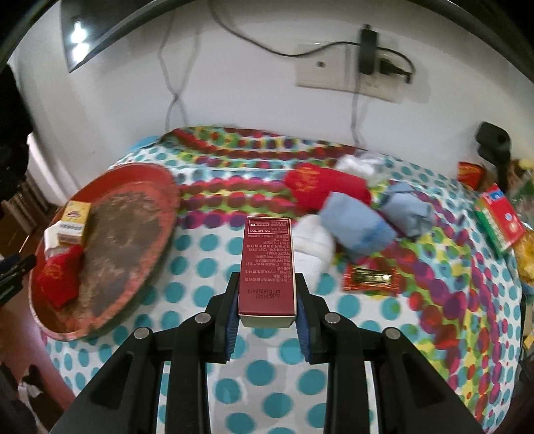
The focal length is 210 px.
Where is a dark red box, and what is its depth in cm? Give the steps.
Position in the image: (267, 263)
Edges: (240, 272), (294, 273)
Apparent size = √((294 - 240)² + (273 - 272)²) = 54 px
True size ≈ 2.8 cm
Depth = focal length · true size / apparent size = 210 · 2.8 / 54 = 10.9 cm
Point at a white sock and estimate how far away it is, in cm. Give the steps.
Position in the image: (313, 243)
Edges: (311, 214), (317, 281)
Apparent size = √((317 - 311)² + (281 - 214)²) = 67 px
True size ≈ 6.5 cm
Depth = focal length · true size / apparent size = 210 · 6.5 / 67 = 20.4 cm
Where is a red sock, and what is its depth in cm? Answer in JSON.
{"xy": [320, 186], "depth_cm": 22.6}
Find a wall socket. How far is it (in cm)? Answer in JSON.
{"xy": [353, 69], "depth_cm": 23.1}
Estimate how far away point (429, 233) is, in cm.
21.7
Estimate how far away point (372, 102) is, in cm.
26.8
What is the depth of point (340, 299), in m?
0.180
